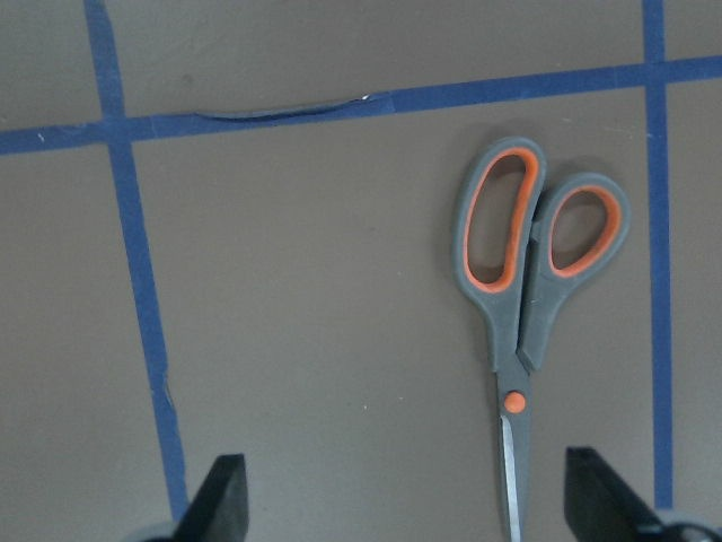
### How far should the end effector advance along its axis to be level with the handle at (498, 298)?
~0.079 m.

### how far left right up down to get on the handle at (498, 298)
Right by 0.048 m, then up by 0.038 m.

